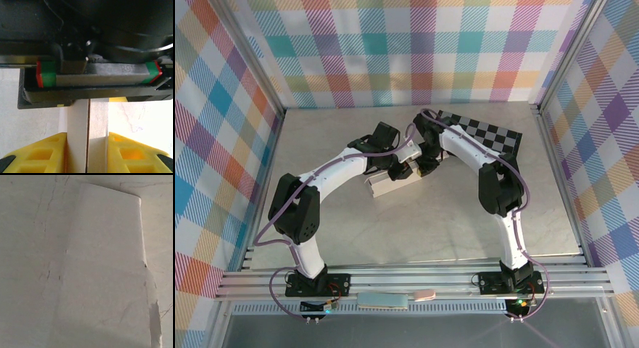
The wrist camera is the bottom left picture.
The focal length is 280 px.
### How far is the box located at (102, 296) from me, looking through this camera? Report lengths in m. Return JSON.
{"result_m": 0.083}

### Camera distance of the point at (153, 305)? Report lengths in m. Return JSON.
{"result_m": 0.084}

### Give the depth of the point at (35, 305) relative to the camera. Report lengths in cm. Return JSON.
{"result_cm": 20.7}

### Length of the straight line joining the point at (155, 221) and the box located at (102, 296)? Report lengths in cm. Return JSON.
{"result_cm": 6.7}

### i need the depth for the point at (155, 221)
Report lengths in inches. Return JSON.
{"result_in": 5.3}

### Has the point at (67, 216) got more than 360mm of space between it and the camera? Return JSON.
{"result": false}

